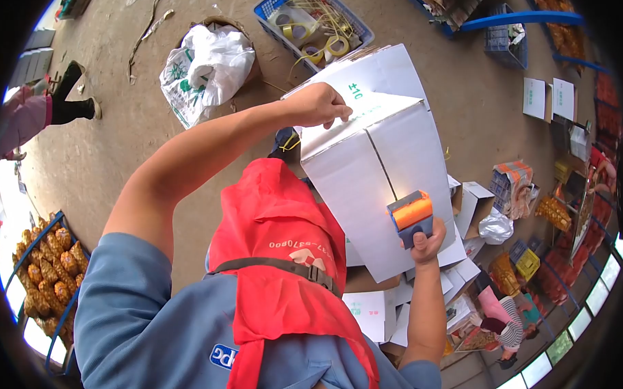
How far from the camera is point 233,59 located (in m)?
0.73

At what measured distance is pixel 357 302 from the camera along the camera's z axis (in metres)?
1.03

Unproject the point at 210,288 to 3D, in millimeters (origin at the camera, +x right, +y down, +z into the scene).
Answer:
(-117, 110, 208)

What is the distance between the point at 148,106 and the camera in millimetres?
1026

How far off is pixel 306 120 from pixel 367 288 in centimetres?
104.5

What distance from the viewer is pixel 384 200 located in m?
0.39

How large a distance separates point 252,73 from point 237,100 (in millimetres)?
197

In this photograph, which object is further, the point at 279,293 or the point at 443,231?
the point at 443,231

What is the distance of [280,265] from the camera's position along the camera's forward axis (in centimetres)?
34.9

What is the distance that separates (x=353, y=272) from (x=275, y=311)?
99.5 cm

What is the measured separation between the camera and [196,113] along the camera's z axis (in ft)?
2.93

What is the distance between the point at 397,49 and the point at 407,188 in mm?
463

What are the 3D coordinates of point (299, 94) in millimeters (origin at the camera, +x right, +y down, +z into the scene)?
(-19, -155, 302)

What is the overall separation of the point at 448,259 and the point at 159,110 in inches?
88.99

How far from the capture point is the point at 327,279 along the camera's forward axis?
358 millimetres

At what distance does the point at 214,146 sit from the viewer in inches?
10.17

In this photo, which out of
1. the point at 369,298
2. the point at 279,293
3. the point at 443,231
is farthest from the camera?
the point at 369,298

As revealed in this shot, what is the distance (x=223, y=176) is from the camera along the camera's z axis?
1.36m

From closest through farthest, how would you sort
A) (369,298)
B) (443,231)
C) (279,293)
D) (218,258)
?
1. (279,293)
2. (443,231)
3. (218,258)
4. (369,298)

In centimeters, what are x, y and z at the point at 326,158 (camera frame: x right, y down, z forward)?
(2.5, -5.9, 34.5)

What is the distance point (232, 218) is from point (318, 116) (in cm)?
30.7

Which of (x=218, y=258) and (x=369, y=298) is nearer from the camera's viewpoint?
(x=218, y=258)
